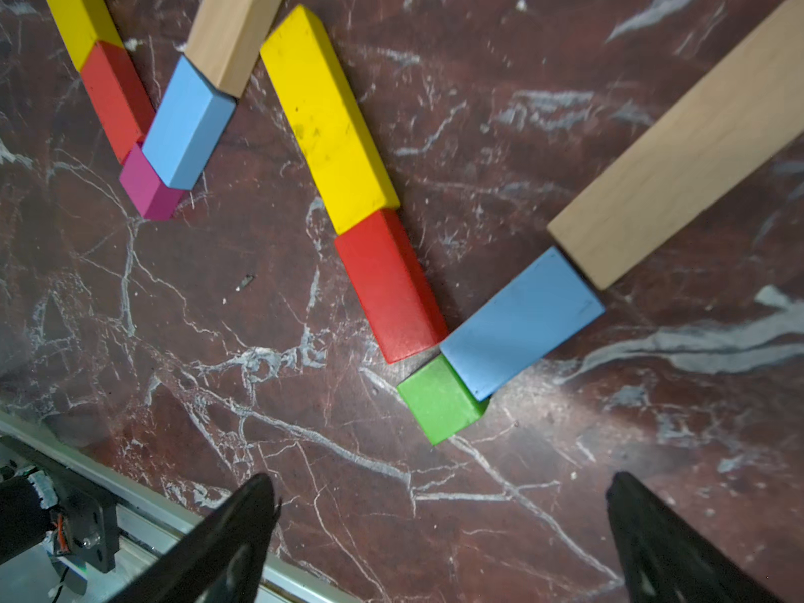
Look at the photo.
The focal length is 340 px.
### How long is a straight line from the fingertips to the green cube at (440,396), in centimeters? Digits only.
5.4

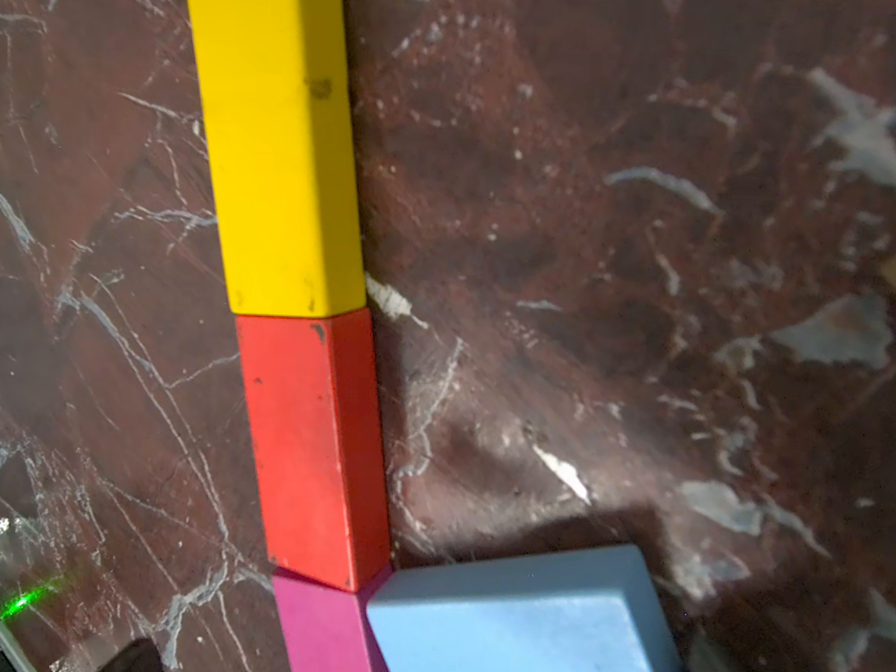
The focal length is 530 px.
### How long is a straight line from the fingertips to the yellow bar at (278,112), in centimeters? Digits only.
10.0

